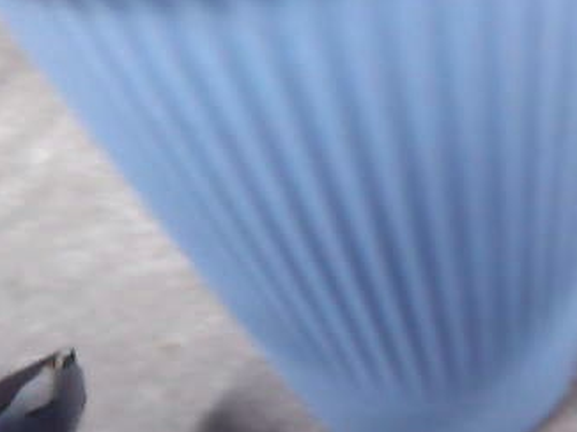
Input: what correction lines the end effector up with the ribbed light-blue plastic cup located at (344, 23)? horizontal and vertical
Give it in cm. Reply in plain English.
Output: Move 0.2 cm left and 6.4 cm up to align with the ribbed light-blue plastic cup located at (344, 23).
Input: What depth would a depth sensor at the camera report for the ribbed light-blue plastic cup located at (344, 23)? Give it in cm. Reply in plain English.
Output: 6.1 cm.
